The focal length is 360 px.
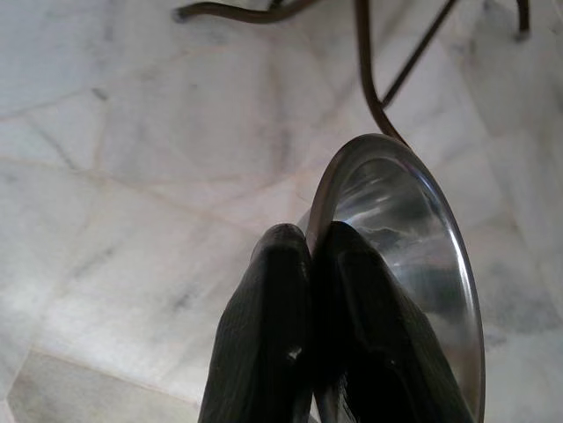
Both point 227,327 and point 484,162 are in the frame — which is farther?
point 484,162

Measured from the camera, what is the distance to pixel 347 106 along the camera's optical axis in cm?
79.8

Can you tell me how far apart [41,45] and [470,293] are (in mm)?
964

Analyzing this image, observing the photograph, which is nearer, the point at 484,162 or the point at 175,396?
the point at 175,396

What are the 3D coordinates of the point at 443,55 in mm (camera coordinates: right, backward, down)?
(378, -831, -367)

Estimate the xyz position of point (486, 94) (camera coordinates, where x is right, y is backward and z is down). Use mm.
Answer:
(480, -830, -273)

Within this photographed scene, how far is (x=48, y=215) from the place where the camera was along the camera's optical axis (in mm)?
657

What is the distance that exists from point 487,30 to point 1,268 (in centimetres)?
115.6

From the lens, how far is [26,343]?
61.9 centimetres

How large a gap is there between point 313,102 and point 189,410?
662 mm

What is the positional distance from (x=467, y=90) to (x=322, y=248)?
0.899 m

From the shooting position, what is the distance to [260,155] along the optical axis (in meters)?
0.745

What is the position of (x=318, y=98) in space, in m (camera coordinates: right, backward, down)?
(0.078, -0.798, -0.253)

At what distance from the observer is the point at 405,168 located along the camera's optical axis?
16.1 centimetres

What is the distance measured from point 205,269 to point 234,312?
24.86 inches

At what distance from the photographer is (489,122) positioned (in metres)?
0.823

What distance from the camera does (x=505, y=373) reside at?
2.477 feet

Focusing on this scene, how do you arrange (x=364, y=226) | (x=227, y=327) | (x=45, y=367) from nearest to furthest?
(x=227, y=327), (x=364, y=226), (x=45, y=367)

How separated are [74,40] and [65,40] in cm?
1.9

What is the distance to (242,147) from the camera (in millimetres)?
746

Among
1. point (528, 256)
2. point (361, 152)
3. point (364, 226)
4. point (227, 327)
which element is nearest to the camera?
point (227, 327)

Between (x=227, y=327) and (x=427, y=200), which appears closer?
(x=227, y=327)

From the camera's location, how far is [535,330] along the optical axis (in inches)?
30.44
